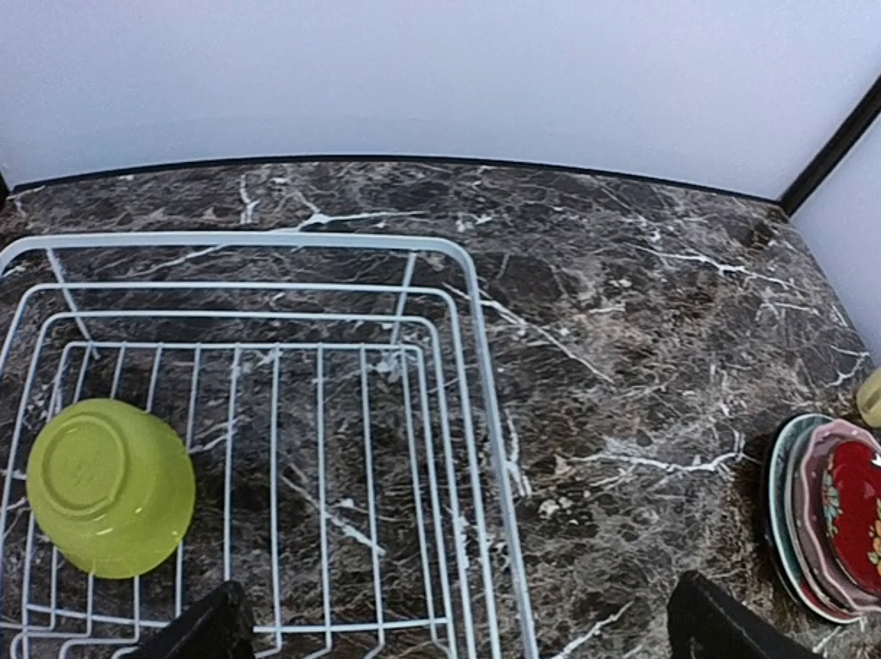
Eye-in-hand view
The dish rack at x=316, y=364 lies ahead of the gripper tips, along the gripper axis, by 26.1 centimeters.
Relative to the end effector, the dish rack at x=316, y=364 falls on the left.
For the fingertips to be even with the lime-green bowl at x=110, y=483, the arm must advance 10.2 centimeters.
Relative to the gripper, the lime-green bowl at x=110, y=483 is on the left.
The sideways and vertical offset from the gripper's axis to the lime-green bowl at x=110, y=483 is 18.2 centimeters left and 6.4 centimeters down.
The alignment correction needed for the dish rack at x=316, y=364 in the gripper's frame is 10.4 centimeters left and 7.0 centimeters down.
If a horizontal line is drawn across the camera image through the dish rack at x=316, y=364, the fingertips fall below it.
